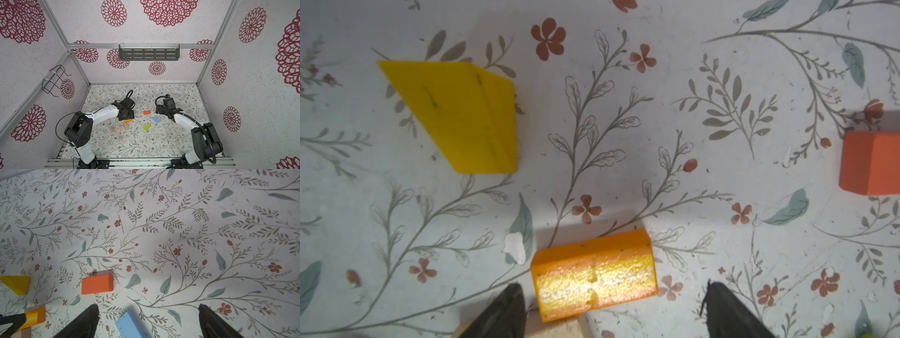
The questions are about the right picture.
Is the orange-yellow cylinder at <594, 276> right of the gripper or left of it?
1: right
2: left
2
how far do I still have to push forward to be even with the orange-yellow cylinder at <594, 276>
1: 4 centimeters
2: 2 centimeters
2
